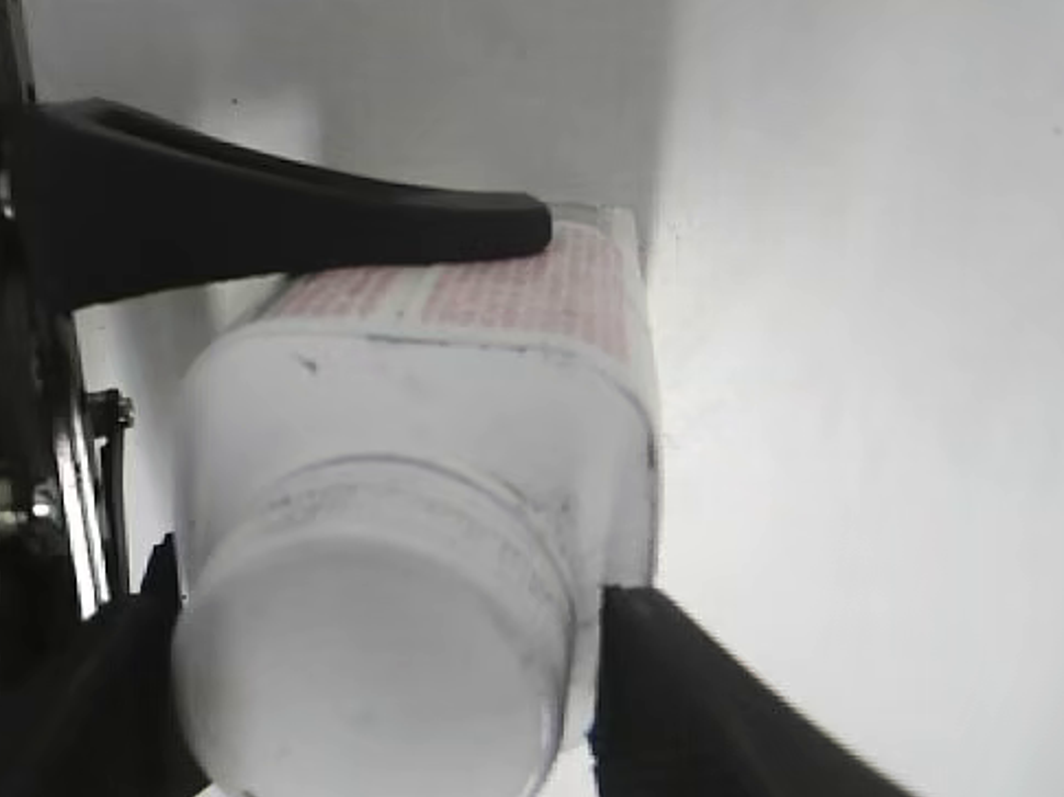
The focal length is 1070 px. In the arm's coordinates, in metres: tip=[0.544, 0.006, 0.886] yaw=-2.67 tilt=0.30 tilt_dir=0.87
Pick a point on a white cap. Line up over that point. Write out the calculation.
White cap: at (376, 716)
Going straight down, the gripper lands at: (381, 670)
Offset right in the image ≈ 0.004 m
Offset up in the image ≈ 0.015 m, after correcting for the viewing angle (in raw pixels, the point is below the landing spot)
Image right, in the arm's axes = (cos(yaw), sin(yaw)) = (cos(-2.67), sin(-2.67)) = (-0.891, -0.454)
Image up, in the arm's axes = (-sin(yaw), cos(yaw)) = (0.454, -0.891)
Move = offset right × image right + offset up × image up = 0.004 × (-0.891, -0.454) + 0.015 × (0.454, -0.891) = (0.003, -0.015) m
Goal = tip + move = (0.544, 0.006) + (0.003, -0.015) = (0.547, -0.009) m
Distance to move = √(0.003² + (-0.015)²) = 0.015 m
Lined up already (within 0.02 m)? 0.015 < 0.02, so yes
